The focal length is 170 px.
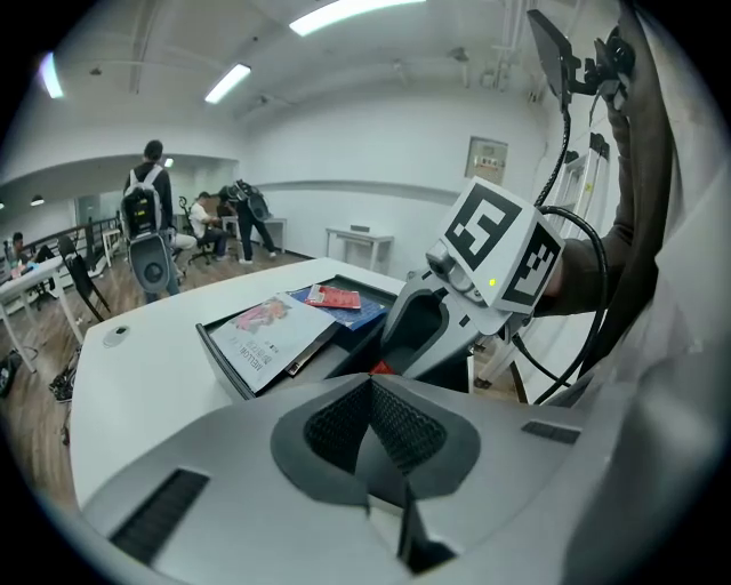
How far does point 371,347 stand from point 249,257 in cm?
329.0

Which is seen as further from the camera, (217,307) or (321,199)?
(321,199)

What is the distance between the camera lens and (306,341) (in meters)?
0.142

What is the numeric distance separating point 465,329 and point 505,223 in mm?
86

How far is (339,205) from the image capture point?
8.332 feet

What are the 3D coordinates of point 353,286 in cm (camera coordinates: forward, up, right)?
(30.8, 0.6, -2.6)

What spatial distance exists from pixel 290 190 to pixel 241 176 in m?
1.869

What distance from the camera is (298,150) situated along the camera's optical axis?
2421 millimetres

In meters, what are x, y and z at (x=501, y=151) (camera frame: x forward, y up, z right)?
(1.401, 1.648, 1.594)

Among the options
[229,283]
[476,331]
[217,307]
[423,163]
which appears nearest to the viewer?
[476,331]

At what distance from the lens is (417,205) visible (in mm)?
2096

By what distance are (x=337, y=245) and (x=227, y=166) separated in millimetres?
3612

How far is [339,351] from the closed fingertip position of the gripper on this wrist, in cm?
6.2

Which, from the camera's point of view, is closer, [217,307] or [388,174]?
[217,307]

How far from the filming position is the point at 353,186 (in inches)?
92.65

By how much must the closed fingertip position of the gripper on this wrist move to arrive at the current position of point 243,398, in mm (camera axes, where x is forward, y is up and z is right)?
(-24, -17, -88)

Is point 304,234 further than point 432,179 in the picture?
Yes

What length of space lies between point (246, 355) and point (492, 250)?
193mm

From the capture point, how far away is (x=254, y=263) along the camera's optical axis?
266.0 cm

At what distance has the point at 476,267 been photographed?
0.104 meters

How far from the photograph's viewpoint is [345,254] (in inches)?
108.01

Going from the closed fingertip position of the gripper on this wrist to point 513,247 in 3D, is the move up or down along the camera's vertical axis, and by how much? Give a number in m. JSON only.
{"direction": "up", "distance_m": 0.077}

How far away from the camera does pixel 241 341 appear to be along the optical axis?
12.6 centimetres

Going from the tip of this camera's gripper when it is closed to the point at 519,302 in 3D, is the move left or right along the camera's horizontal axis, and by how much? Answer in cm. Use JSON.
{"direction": "right", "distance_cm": 9.5}

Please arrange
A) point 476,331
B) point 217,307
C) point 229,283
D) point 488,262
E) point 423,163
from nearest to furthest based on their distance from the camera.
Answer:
point 488,262, point 476,331, point 217,307, point 229,283, point 423,163

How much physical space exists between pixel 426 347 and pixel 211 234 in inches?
145.82

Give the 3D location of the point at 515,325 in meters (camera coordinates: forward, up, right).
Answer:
(0.117, -0.030, 0.123)
